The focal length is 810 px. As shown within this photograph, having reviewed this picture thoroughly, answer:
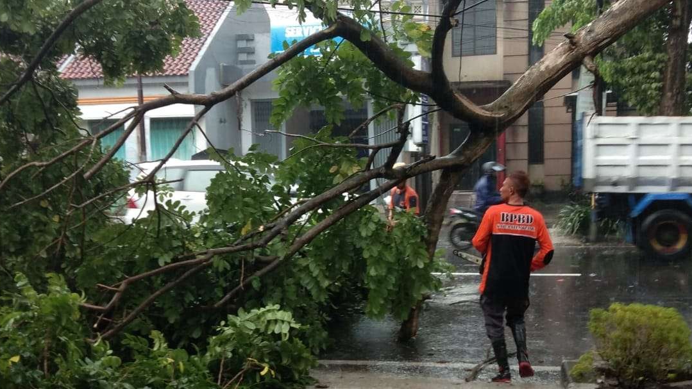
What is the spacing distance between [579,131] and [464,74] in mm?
8761

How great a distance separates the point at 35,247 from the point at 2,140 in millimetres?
1271

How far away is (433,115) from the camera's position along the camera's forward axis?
23269 millimetres

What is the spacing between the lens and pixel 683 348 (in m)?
6.67

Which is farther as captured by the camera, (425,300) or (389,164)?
(425,300)

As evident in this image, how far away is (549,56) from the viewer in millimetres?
8534

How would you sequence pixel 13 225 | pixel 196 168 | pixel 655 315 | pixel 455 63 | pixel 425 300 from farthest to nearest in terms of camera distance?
1. pixel 455 63
2. pixel 196 168
3. pixel 425 300
4. pixel 13 225
5. pixel 655 315

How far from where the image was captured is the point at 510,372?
7598 millimetres

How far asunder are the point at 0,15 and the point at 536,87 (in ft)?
16.6

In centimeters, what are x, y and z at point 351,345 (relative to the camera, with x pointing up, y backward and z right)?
(-171, -911, 7)

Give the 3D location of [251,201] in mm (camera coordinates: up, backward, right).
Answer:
(-74, -8324, -967)

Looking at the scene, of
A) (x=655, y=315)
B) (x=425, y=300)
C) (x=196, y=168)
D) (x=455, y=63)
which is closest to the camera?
(x=655, y=315)

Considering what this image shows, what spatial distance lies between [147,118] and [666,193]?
15160 mm

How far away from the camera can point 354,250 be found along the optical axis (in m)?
8.35

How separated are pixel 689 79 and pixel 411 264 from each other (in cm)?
1286

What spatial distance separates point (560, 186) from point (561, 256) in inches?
409

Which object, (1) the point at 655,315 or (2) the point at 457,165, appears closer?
(1) the point at 655,315

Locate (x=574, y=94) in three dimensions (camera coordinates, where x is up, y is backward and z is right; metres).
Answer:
(2.40, -19.67, 5.50)

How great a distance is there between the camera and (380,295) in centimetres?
794

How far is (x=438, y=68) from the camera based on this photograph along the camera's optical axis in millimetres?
7468

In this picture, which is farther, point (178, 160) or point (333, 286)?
point (178, 160)

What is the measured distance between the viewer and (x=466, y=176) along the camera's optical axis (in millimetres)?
26749

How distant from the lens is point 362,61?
28.8 feet
